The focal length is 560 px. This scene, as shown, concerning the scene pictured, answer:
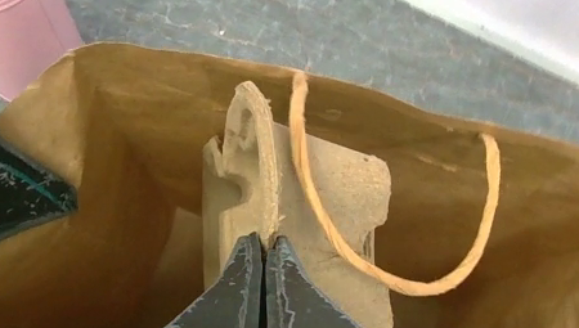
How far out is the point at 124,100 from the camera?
9.96 inches

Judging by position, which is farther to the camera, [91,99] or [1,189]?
[91,99]

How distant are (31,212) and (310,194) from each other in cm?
12.6

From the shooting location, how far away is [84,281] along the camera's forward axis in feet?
1.016

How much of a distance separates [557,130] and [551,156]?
1.297 ft

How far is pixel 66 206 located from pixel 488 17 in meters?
0.539

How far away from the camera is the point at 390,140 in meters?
0.240

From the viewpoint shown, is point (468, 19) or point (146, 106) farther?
point (468, 19)

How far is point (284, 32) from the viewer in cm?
62.3

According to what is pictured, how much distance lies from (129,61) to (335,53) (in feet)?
1.337

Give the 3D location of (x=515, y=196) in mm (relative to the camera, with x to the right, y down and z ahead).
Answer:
(103, 15, 258)

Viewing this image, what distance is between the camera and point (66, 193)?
23.5cm

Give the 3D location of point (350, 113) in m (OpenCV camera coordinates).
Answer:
(0.024, -0.020, 0.226)

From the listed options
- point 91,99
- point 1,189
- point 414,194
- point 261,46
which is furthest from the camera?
point 261,46

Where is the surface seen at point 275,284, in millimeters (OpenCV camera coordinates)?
(-3, 23, 106)

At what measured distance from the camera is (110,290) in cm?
35.4

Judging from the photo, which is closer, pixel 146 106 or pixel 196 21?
pixel 146 106

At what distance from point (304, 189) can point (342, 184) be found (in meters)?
0.017

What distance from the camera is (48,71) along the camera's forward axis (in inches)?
8.69

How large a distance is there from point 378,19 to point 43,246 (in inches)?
19.05

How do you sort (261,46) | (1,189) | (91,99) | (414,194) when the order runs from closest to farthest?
(1,189) < (91,99) < (414,194) < (261,46)

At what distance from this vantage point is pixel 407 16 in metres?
0.640

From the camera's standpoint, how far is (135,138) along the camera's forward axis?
28.9 cm
